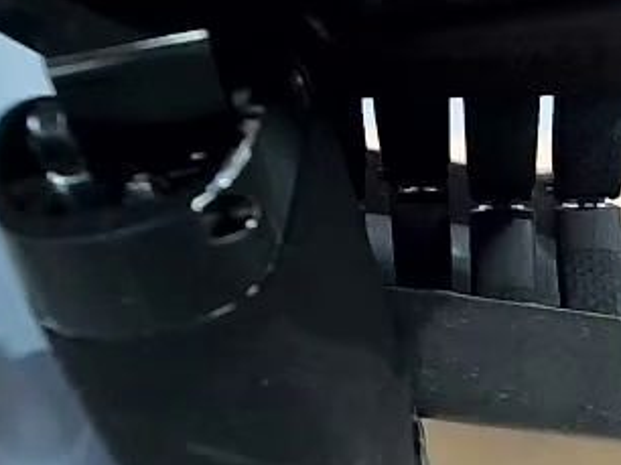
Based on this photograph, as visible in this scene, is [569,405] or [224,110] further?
[569,405]

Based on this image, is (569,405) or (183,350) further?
(569,405)

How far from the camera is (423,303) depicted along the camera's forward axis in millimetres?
85

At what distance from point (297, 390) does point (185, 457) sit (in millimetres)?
15

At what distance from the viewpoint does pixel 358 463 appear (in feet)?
0.24

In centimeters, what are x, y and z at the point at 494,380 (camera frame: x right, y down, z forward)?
(2.7, 2.2, 8.6)

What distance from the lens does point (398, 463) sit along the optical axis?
7.7 centimetres

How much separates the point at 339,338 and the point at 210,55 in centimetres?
3.1

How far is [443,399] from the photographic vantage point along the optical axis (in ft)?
0.28

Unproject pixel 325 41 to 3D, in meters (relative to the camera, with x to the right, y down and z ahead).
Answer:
(0.002, -0.019, 0.063)

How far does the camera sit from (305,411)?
0.220 ft

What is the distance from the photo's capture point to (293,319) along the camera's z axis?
6.3 centimetres

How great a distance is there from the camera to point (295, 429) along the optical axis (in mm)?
68

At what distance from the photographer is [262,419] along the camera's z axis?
0.07 m

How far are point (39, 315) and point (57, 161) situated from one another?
1.5 cm

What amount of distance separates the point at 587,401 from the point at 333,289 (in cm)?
4.9

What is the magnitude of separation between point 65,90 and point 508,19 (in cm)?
4.1

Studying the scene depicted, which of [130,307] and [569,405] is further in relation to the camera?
[569,405]

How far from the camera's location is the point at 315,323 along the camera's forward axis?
64 mm

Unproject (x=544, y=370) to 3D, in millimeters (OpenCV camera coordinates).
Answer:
(35, 21, 87)
